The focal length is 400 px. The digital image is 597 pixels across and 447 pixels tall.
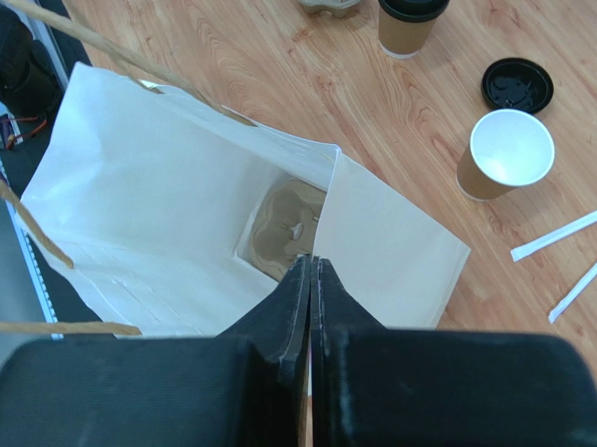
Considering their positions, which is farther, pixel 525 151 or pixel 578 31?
pixel 578 31

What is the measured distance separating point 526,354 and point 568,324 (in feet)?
1.706

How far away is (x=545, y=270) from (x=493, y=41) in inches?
13.01

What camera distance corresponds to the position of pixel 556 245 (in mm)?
475

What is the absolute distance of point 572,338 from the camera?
44.5cm

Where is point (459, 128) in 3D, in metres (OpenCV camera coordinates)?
(0.214, -0.126, 0.524)

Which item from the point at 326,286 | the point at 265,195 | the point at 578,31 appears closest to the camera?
the point at 326,286

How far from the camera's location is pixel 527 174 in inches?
16.16

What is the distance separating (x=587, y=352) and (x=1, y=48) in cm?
72.6

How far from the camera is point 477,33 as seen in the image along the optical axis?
56.3 cm

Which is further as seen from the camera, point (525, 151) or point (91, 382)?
point (525, 151)

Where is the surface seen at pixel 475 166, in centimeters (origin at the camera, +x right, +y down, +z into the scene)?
(18.7, -6.0, 41.7)

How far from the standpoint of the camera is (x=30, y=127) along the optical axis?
543 millimetres

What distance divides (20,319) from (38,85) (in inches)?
11.43

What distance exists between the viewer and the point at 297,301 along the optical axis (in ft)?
0.332

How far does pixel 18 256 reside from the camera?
0.500 meters

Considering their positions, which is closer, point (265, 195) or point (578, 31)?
point (265, 195)

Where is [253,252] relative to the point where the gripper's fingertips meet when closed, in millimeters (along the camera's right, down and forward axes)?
(-50, 14, 270)

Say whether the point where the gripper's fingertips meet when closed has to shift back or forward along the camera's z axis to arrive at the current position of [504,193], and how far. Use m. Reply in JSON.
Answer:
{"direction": "forward", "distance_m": 0.304}

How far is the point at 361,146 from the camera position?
52.4 centimetres

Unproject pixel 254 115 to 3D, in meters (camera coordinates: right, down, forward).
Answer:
(-0.059, -0.147, 0.544)

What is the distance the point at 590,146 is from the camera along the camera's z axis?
1.665 ft

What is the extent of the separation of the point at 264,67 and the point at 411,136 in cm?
22.7

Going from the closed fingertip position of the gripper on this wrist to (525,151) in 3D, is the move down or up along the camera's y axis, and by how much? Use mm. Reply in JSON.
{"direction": "up", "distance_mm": 94}

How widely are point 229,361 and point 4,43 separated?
0.545 metres

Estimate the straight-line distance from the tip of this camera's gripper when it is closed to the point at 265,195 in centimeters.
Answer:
27.1

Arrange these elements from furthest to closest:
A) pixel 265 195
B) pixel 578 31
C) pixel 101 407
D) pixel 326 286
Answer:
1. pixel 578 31
2. pixel 265 195
3. pixel 326 286
4. pixel 101 407
